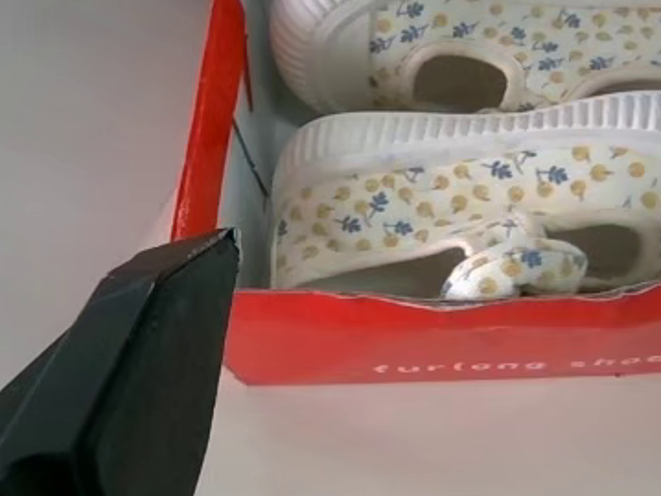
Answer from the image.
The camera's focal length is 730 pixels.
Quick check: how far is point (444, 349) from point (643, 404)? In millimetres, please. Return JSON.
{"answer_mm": 70}
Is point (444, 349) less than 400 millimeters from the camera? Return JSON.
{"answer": true}
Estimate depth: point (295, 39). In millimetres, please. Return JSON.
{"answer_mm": 225}
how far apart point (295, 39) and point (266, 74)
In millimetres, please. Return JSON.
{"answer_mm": 27}
